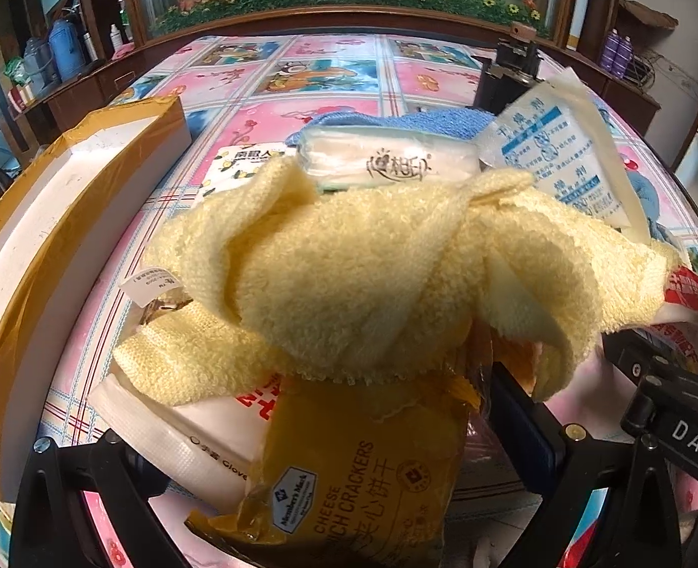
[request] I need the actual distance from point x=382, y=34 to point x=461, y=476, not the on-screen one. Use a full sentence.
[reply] The real-world distance between point x=382, y=34 and point x=461, y=476 is approximately 24.1 inches.
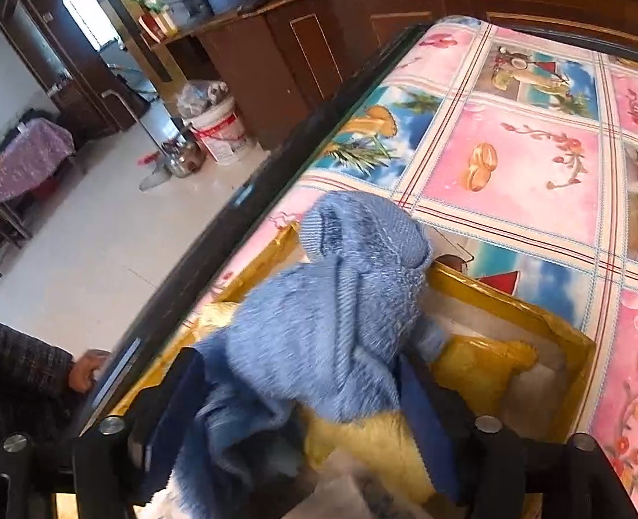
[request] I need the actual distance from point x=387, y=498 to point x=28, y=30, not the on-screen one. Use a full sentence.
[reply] The real-world distance between point x=387, y=498 and point x=28, y=30 is approximately 194.1 inches.
